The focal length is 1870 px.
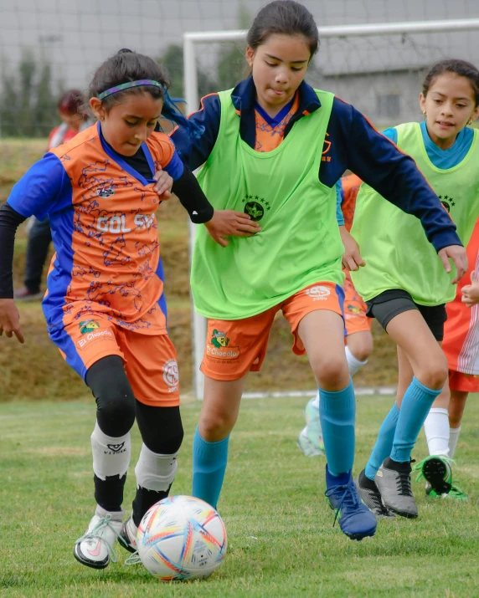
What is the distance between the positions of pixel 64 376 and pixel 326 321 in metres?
15.9

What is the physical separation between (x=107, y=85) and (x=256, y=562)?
1.88 m

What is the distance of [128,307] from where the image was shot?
7.19m

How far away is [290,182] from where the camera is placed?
7660mm

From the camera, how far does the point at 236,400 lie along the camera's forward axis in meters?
7.76

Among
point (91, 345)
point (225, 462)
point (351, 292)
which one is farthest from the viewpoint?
point (351, 292)

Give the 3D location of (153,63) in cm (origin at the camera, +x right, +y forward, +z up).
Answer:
(-34, 734, 93)

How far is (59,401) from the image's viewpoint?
73.7ft

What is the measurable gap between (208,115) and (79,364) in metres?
1.48

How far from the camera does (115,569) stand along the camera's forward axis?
710 centimetres

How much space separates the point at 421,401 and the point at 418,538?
1.19 metres

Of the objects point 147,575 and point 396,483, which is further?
point 396,483

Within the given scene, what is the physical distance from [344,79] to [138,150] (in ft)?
47.5

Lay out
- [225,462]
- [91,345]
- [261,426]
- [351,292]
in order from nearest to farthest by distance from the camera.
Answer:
[91,345] < [225,462] < [351,292] < [261,426]

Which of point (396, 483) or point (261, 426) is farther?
point (261, 426)

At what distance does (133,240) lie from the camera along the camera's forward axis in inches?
286

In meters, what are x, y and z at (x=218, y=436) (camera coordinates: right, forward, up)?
(-0.09, 7.89, -0.58)

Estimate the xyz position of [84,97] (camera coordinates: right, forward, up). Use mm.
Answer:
(-615, 7453, 803)

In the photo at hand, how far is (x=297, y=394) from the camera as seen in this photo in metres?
21.3

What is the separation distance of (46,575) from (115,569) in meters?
0.43

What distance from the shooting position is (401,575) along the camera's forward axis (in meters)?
6.32

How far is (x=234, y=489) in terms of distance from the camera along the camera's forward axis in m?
10.3

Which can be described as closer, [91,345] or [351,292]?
[91,345]
